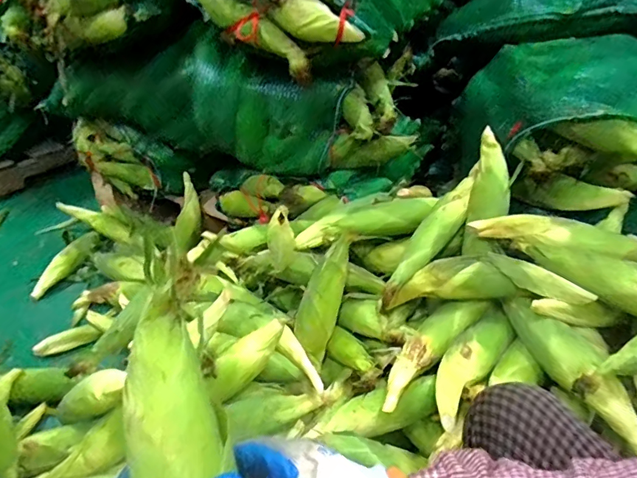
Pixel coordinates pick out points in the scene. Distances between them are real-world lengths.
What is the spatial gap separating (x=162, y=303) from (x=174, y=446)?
10.5 cm

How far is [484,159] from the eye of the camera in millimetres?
929

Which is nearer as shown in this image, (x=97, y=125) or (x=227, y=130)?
(x=227, y=130)

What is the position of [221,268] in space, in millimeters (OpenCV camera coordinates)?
(-238, 71, 1097)

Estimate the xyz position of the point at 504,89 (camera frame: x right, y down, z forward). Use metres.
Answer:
(0.387, -0.311, 0.934)

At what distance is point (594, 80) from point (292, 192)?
0.660 meters

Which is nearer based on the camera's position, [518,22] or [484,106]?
[484,106]

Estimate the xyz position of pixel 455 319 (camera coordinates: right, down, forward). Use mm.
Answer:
(255, 149, 833)

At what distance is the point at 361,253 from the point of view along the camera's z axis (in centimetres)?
107.3

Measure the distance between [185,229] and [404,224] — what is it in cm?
75.0

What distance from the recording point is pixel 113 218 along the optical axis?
1.504 metres

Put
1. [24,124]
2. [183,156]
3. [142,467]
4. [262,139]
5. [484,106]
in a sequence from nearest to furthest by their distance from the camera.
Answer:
1. [142,467]
2. [484,106]
3. [262,139]
4. [183,156]
5. [24,124]

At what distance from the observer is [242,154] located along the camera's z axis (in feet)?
3.624

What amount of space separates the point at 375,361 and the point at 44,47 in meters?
1.058

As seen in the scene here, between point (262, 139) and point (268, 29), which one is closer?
point (268, 29)

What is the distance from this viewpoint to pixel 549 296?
77.4cm

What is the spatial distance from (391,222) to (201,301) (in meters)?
0.452

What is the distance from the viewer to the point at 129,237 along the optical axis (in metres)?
1.438

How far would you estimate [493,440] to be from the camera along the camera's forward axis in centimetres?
49.7

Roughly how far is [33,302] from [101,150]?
0.485 m

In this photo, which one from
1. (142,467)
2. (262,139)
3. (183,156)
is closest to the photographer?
(142,467)

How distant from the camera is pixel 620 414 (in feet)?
2.078

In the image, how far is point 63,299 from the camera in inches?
50.53
